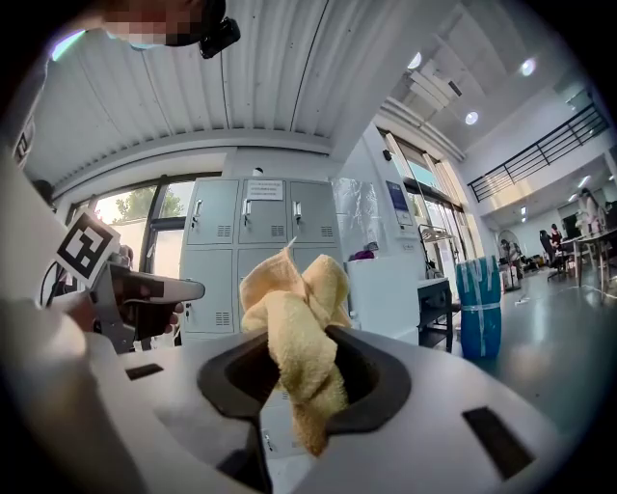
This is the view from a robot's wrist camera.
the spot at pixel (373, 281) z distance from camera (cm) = 77.0
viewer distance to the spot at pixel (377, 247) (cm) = 92.2
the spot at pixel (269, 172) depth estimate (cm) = 136.2
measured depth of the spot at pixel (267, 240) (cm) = 75.3
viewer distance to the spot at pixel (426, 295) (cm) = 103.4
